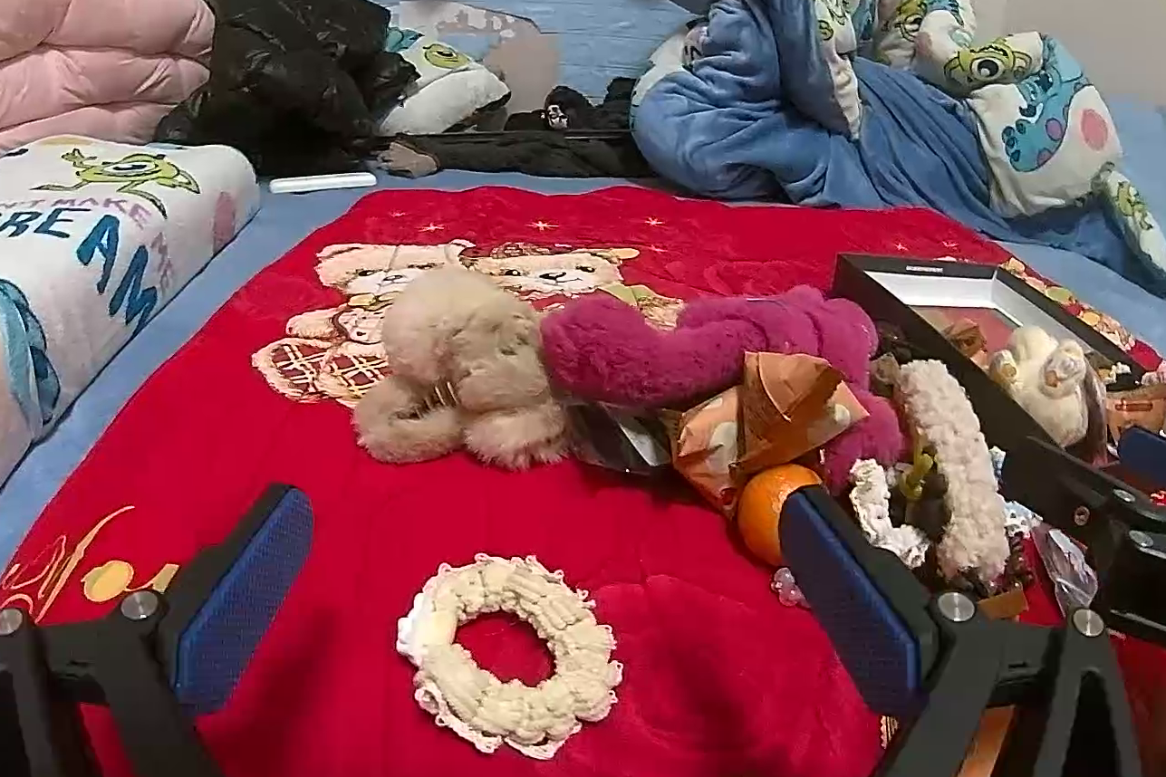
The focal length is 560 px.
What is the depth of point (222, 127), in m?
0.696
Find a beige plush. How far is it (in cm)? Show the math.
Location: (455, 373)
Endpoints: (460, 449), (468, 268)
Apparent size = √((468 − 460)² + (449 − 268)²) = 181 px
True size ≈ 7.7 cm
Distance = focal length × true size / apparent size = 560 × 7.7 / 181 = 23.8 cm
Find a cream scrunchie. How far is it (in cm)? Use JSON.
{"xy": [514, 654], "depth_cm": 14.6}
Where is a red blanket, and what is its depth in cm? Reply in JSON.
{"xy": [328, 772], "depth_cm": 10.0}
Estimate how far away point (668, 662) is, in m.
0.145
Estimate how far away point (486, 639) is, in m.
0.151
